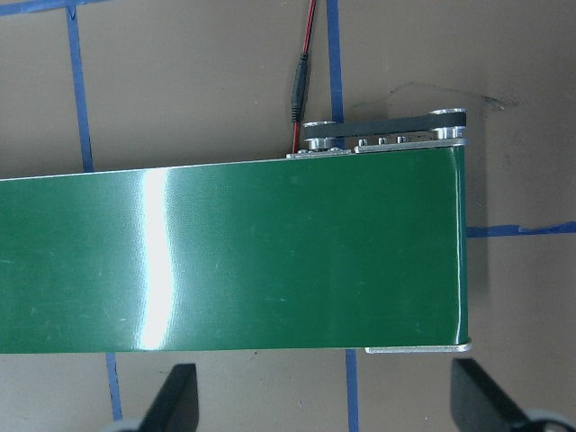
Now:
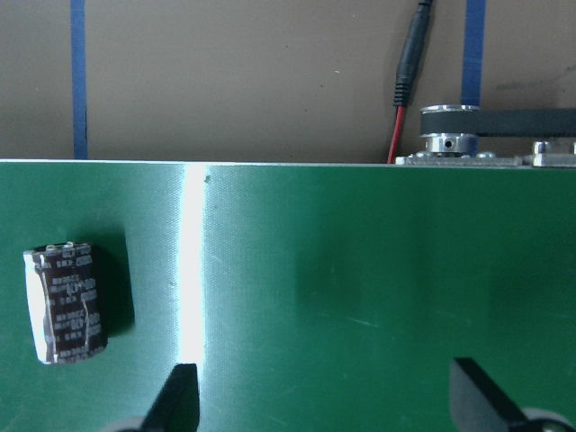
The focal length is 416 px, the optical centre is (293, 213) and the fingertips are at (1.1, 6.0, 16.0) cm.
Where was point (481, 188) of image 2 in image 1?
[333, 167]
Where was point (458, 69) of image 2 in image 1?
[328, 96]
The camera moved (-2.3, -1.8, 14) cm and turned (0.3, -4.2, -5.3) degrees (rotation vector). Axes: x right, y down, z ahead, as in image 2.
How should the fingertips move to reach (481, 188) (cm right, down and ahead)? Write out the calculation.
In image 1: (333, 167)
Lens distortion: small
Corrected for the turn = (333, 167) rotated by (-0.3, 4.2, 5.3) degrees = (368, 174)
Parallax in x = 368 - 481 = -113 px
Pixels from centre = 368 - 293 = 75 px
Depth = (focal length * move right - pixels from centre * move ahead) / parallax = (416 * (-2.3) - 75 * 14) / (-113) = (-956.8 - 1050) / (-113) = -2006.8 / (-113) = 17.8 cm
Right of the camera = (x - centre x) * depth / focal length = (481 - 293) * 17.8 / 416 = 8.0 cm
Down from the camera = (y - centre y) * depth / focal length = (188 - 213) * 17.8 / 416 = -1.1 cm
From the fingertips = (right, down, depth) - fingertips = (8.0, -1.1, 17.8) - (1.1, 6.0, 16.0) = (6.9, -7.1, 1.8) cm
Between the fingers? no
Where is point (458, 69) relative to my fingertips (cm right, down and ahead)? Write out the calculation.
In image 1: (328, 96)
Lens distortion: small
Corrected for the turn = (328, 96) rotated by (-0.3, 4.2, 5.3) degrees = (370, 102)
Parallax in x = 370 - 458 = -88 px
Pixels from centre = 370 - 293 = 77 px
Depth = (focal length * move right - pixels from centre * move ahead) / parallax = (416 * (-2.3) - 77 * 14) / (-88) = (-956.8 - 1078) / (-88) = -2034.8 / (-88) = 23.1 cm
Right of the camera = (x - centre x) * depth / focal length = (458 - 293) * 23.1 / 416 = 9.2 cm
Down from the camera = (y - centre y) * depth / focal length = (69 - 213) * 23.1 / 416 = -8.0 cm
From the fingertips = (right, down, depth) - fingertips = (9.2, -8.0, 23.1) - (1.1, 6.0, 16.0) = (8.1, -14.0, 7.1) cm
Between the fingers? no
